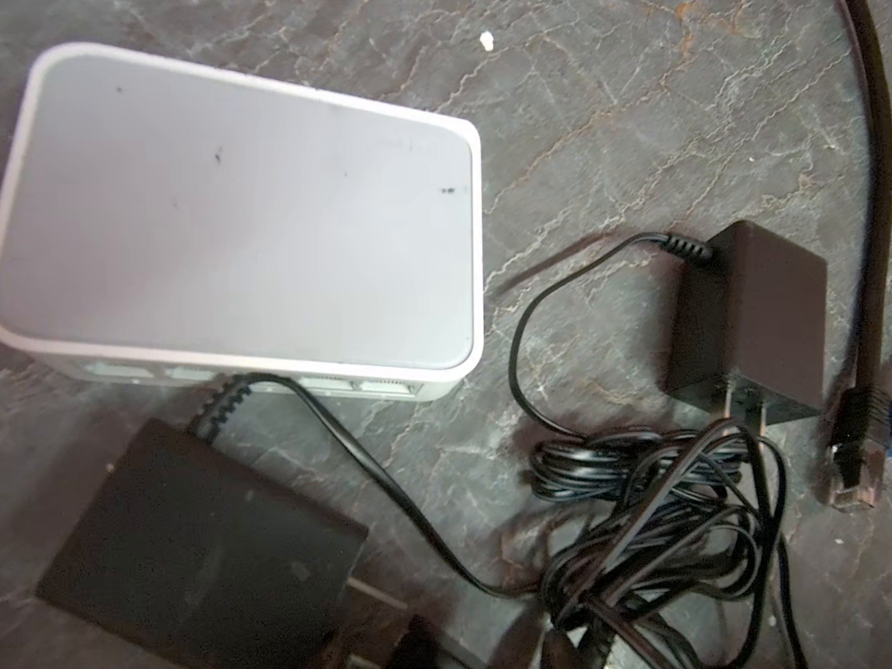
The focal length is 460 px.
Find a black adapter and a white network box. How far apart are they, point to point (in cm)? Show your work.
Black adapter: at (750, 313), depth ≈ 13.2 cm
White network box: at (235, 221), depth ≈ 10.5 cm
Difference across the image ≈ 13.5 cm
Depth difference = 13.2 − 10.5 = 2.7 cm
Total distance = √(difference across the image² + depth difference²) = √(13.5² + 2.7²) = 13.8 cm
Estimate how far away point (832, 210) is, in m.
0.188
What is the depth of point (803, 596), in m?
0.146
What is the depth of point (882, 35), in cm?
22.3
